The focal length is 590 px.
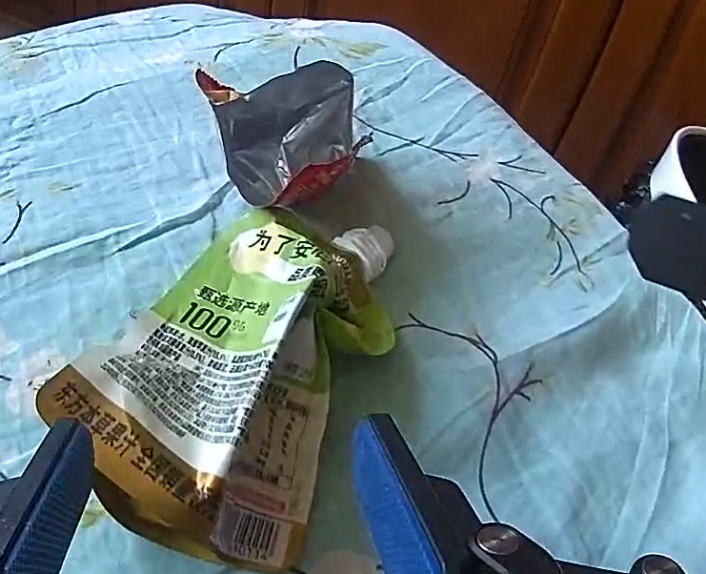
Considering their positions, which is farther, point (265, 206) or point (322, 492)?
point (265, 206)

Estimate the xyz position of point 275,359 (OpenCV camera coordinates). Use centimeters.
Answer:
(-2.0, 1.9, 15.6)

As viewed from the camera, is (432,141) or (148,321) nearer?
(148,321)

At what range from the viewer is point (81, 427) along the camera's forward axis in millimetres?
105

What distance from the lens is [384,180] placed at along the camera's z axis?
10.53 inches

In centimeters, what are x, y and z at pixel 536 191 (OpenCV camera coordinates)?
(9.4, -4.7, 28.4)

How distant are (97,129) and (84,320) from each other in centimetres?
11.2

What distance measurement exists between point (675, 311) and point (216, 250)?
0.214 meters

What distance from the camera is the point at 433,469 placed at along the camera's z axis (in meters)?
0.184

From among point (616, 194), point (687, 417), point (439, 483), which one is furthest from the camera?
point (616, 194)

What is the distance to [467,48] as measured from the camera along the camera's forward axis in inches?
28.20

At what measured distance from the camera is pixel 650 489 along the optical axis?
0.195 metres

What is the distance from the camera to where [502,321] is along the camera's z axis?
0.228m

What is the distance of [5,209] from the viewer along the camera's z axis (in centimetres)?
20.7

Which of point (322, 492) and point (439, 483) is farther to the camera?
point (322, 492)

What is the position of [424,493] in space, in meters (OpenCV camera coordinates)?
(0.013, 0.034, 0.094)

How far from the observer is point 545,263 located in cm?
25.5

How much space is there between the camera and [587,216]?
0.281 metres

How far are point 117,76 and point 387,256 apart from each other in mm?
175

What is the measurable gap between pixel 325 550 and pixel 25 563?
0.340 feet

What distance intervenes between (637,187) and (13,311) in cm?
33.3

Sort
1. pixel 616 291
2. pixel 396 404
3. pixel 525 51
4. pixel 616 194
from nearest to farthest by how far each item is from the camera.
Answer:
pixel 396 404
pixel 616 291
pixel 525 51
pixel 616 194

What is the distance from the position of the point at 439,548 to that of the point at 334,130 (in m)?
0.152
